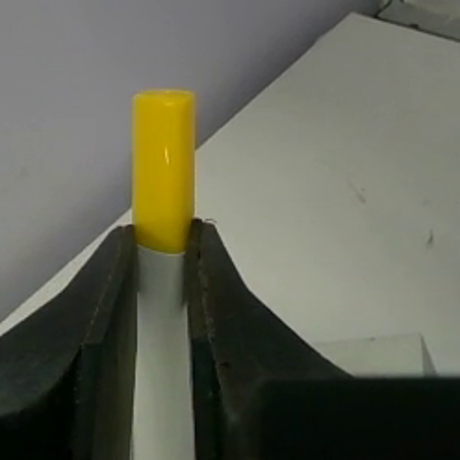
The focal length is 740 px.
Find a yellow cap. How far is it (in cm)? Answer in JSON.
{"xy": [164, 114], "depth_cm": 13.8}
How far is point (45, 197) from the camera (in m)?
0.47
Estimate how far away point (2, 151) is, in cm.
44.0
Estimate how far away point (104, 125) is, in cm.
47.4
